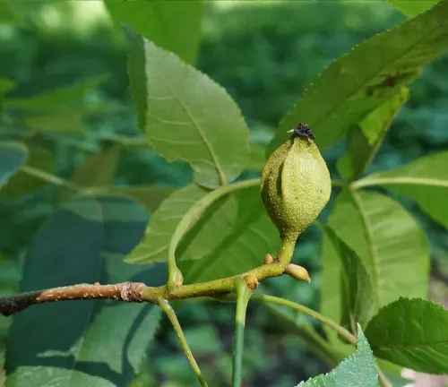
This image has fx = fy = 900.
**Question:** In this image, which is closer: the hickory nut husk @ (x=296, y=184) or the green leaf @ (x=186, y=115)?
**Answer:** the hickory nut husk

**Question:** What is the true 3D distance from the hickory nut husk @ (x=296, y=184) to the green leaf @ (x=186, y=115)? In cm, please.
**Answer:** 4.8 cm

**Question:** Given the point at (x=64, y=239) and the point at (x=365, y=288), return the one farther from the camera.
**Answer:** the point at (x=64, y=239)

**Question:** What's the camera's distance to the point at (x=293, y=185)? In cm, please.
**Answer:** 18.2 cm

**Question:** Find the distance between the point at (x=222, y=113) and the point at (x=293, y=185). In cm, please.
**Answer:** 4.6 cm

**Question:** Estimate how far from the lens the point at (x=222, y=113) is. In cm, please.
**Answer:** 22.1 cm

